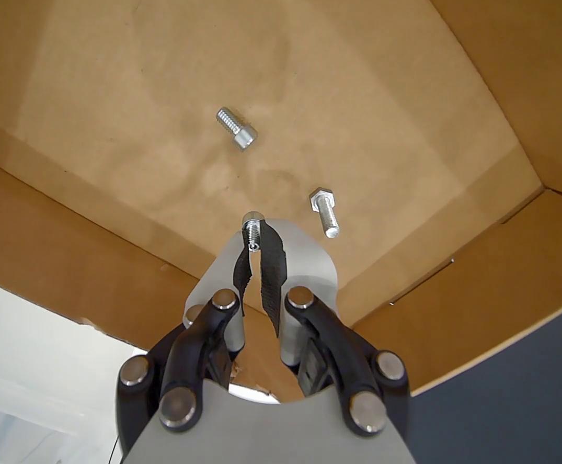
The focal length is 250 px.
quick q: the point at (290, 396) under 100 millimetres from the cam? (yes/no)
No.

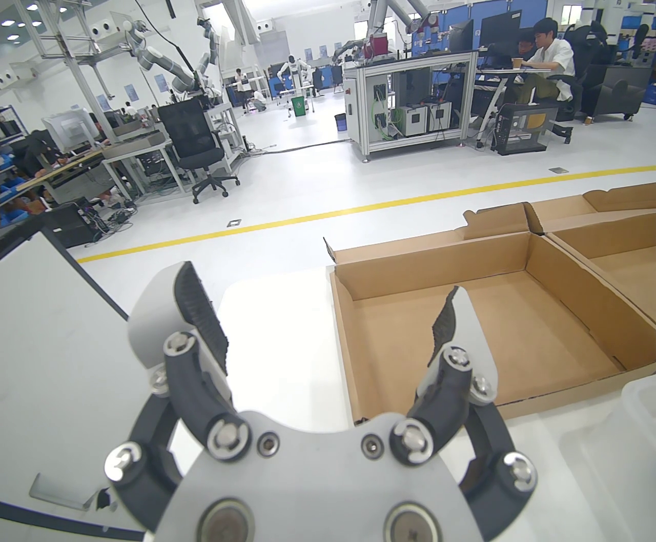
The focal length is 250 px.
quick q: the black office chair at pixel (199, 149) under 3600 millimetres from the cam? (yes/no)
Yes.

